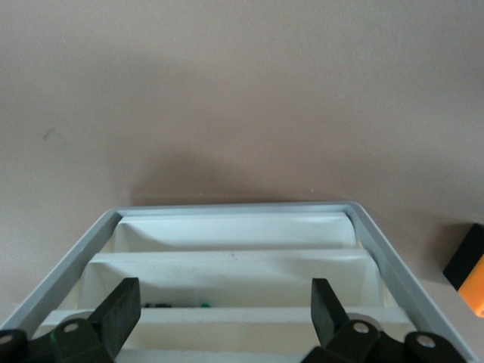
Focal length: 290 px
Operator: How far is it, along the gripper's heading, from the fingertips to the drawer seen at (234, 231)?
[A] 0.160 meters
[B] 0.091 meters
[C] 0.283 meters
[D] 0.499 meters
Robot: [A] 0.160 meters
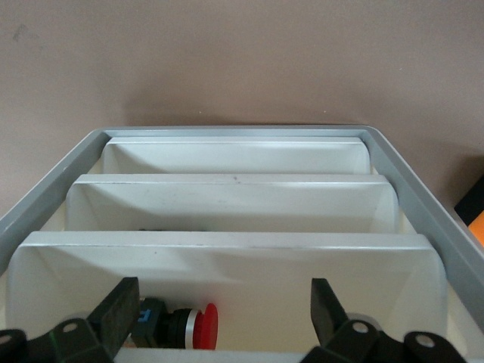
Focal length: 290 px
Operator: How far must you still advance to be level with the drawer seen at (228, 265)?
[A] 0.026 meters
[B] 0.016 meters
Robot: [A] 0.026 meters
